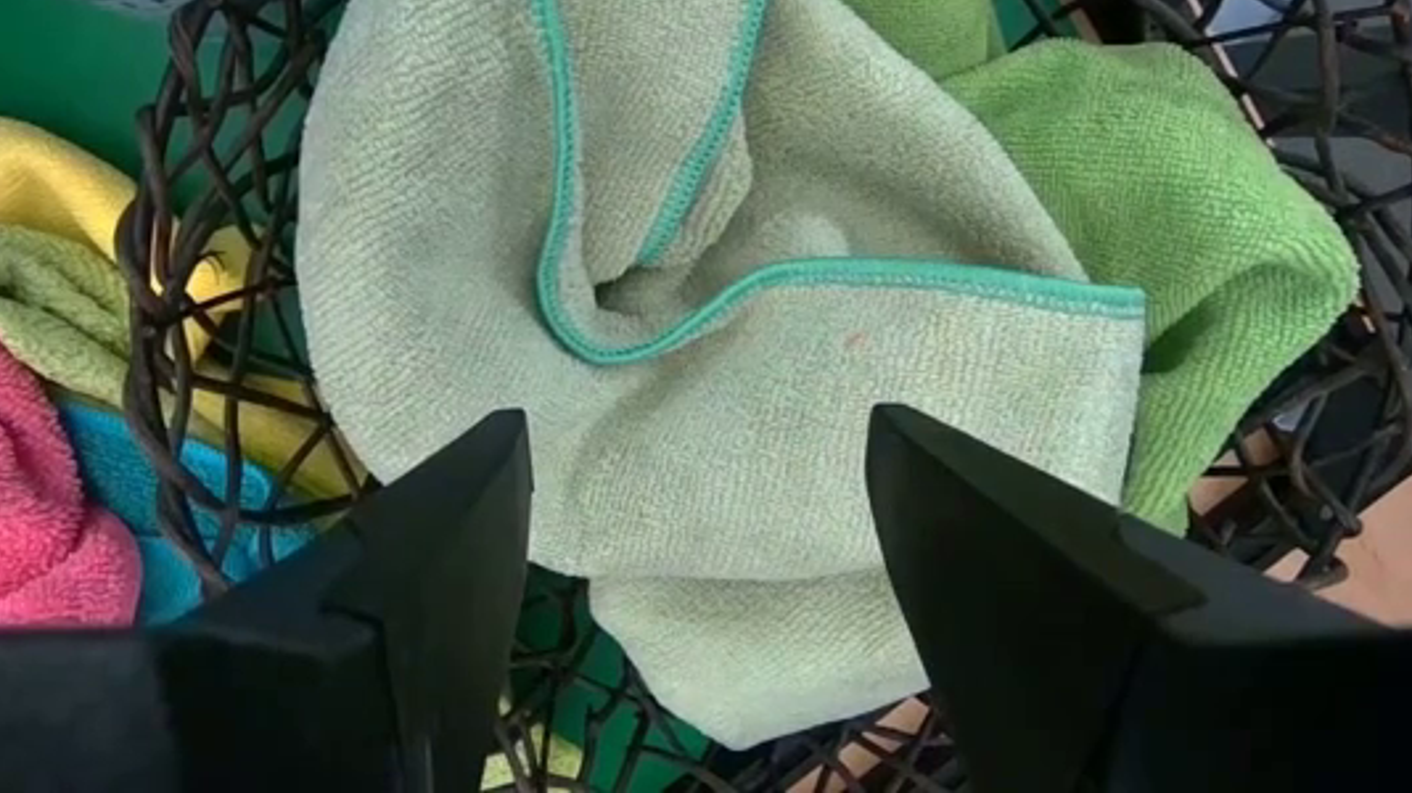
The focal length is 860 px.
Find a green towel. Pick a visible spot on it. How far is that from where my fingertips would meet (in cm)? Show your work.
Where the fingertips would meet: at (699, 462), depth ≈ 10.9 cm
Green towel: at (38, 281), depth ≈ 23.3 cm
Ahead = object depth - fingertip depth = 23.3 - 10.9 = 12.4 cm
Right of the fingertips ≈ -16.8 cm
Down from the fingertips ≈ -2.8 cm
Straight-line distance = sqrt(ahead^2 + right^2 + down^2) = sqrt(12.4^2 + (-16.8)^2 + (-2.8)^2) = 21.1 cm
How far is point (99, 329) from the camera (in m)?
0.240
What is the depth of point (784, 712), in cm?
22.7
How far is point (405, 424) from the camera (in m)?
0.173
